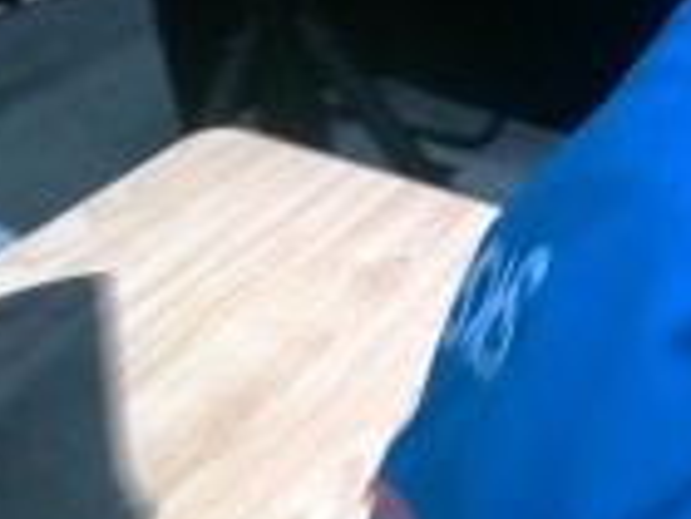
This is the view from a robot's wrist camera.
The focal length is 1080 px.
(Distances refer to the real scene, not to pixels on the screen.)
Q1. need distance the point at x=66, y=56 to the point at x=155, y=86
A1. Roughly 0.28 metres

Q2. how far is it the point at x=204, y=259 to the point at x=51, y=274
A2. Roughly 0.08 metres

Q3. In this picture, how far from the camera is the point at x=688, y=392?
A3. Roughly 0.07 metres

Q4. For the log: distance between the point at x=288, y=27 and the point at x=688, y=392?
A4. Roughly 1.56 metres

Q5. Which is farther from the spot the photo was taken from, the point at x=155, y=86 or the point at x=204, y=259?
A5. The point at x=155, y=86

